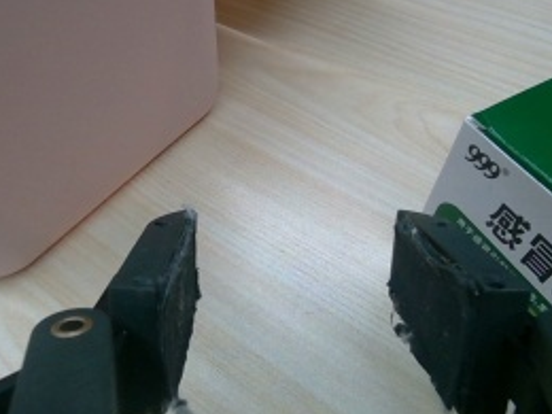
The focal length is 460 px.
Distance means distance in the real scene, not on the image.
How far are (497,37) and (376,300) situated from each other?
7.75 inches

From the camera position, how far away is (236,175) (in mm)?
210

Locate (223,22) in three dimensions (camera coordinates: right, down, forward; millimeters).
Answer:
(-32, -114, 284)

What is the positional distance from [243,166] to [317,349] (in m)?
0.091

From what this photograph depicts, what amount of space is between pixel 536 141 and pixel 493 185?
15mm

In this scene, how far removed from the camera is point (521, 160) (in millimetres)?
120

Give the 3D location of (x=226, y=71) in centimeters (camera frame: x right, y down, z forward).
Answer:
(-2.8, -7.5, 25.6)

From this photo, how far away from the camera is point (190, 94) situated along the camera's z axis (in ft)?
0.687

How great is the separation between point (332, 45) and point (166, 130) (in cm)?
12.0

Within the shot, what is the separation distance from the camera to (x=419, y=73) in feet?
0.849

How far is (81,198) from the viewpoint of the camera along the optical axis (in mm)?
183

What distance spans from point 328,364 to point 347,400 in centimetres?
1.3

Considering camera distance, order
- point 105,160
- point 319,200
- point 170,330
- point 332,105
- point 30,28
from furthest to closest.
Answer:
point 332,105
point 319,200
point 105,160
point 30,28
point 170,330

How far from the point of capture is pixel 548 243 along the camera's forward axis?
4.76 inches

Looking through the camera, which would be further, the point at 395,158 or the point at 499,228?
the point at 395,158

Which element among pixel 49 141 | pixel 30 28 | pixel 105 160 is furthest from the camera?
pixel 105 160

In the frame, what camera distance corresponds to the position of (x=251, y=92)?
0.806ft

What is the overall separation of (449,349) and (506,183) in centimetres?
6.4

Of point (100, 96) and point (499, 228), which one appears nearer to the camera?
point (499, 228)

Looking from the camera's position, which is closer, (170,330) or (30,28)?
(170,330)

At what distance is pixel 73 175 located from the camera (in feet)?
0.562

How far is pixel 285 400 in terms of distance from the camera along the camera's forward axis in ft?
0.501

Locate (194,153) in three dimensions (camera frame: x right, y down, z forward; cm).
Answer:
(-3.9, -2.5, 21.8)
